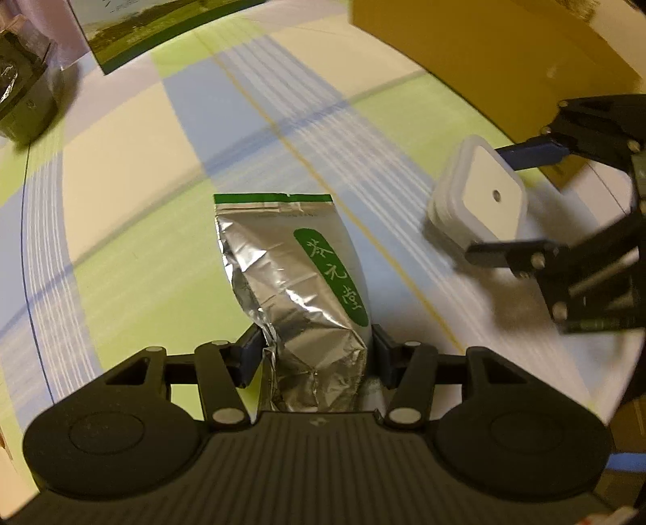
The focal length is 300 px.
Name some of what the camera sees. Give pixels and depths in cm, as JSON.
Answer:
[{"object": "brown cardboard box", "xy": [485, 53], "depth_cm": 19.5}, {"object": "night light", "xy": [481, 198], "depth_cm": 15.5}, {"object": "silver foil tea pouch", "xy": [299, 283], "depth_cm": 11.8}, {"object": "checked tablecloth", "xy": [133, 170], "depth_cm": 22.4}]

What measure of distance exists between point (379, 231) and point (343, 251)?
0.252ft

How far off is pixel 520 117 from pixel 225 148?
267 mm

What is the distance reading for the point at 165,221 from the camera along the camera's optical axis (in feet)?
0.67

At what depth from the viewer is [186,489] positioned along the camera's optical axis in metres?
0.04

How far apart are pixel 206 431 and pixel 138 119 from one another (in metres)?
0.31

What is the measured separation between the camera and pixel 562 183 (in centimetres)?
20.6

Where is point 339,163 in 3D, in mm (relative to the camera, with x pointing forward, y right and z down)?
(223, 17, -71)

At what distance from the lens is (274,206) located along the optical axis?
0.443 ft

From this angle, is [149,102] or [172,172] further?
[149,102]

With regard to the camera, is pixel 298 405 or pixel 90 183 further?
pixel 90 183

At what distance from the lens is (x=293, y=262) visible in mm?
121

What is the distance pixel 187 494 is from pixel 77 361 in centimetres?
20.8

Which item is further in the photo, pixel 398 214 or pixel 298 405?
pixel 398 214

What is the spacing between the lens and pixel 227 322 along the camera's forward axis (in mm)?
179

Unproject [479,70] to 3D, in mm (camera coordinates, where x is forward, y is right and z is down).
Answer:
(215, 154, -176)

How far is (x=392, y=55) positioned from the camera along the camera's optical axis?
28.2cm

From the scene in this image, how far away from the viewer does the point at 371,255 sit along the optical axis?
194 mm
